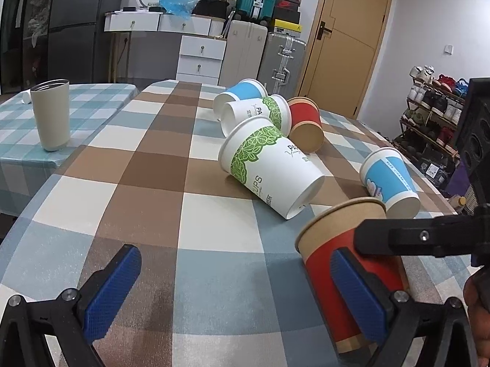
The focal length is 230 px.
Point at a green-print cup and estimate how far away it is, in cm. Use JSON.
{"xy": [256, 153], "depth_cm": 19.3}
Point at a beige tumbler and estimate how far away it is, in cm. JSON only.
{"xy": [49, 96], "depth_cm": 28.3}
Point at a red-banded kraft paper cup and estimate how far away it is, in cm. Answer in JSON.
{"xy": [307, 135], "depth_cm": 31.8}
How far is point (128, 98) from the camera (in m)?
0.662
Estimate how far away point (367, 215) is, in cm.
12.1
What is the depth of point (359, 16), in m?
1.806
